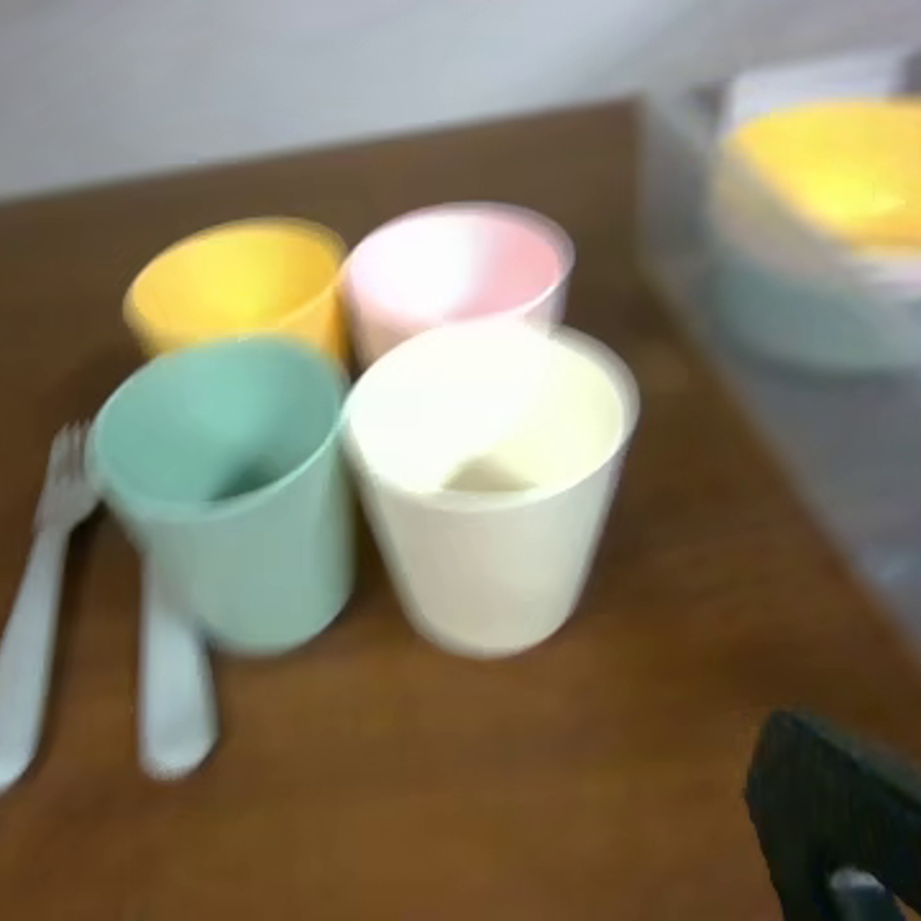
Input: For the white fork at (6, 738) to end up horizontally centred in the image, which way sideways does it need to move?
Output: right
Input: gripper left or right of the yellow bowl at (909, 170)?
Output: left
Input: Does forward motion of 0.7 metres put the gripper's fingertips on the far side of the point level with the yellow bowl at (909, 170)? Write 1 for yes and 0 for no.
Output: 1
